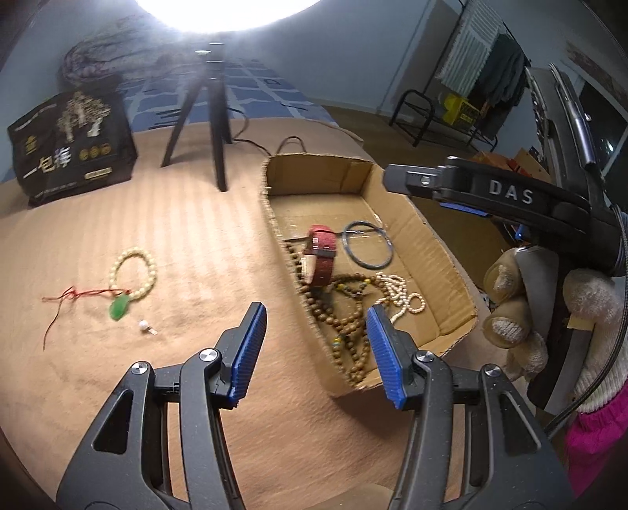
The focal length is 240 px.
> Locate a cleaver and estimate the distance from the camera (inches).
I'd need a view that shows the cleaver, and this one doesn't.
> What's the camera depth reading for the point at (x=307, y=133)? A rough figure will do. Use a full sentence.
Measured from the camera, the point at (x=307, y=133) is 19 in away.
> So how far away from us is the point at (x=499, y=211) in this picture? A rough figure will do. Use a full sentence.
The depth of the point at (x=499, y=211) is 4 in.
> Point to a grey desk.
The camera can't see the grey desk from here.
